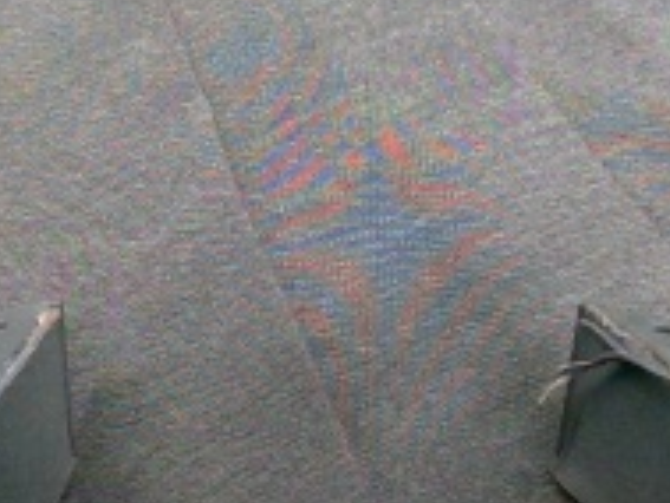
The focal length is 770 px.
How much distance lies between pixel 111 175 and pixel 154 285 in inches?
0.96

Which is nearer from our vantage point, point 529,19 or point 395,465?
point 395,465

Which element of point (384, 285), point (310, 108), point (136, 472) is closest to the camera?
point (136, 472)

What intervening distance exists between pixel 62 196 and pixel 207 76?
0.122ft

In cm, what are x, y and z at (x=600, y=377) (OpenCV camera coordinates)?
(3.0, 1.4, 8.9)

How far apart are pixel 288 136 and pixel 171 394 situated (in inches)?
2.08

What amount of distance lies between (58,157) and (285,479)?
0.228 ft

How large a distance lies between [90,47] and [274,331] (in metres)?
0.072

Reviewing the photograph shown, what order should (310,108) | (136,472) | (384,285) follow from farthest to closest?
(310,108) → (384,285) → (136,472)

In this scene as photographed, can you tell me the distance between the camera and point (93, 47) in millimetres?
148

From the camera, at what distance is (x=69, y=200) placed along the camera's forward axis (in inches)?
4.95

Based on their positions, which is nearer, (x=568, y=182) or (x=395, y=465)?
(x=395, y=465)

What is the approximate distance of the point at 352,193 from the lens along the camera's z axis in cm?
13.0

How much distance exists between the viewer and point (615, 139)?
140mm

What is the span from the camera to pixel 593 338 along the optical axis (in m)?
0.091

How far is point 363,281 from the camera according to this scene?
0.394 feet

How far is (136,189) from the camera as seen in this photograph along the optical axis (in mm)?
128

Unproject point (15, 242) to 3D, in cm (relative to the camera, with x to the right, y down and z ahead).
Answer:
(-5.1, -0.2, 12.0)

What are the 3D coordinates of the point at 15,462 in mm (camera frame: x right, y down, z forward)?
(-31, 21, 72)

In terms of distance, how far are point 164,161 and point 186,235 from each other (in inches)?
0.66

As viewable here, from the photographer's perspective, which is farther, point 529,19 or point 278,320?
point 529,19

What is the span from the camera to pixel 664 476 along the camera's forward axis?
0.078m

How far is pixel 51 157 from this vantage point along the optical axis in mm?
131
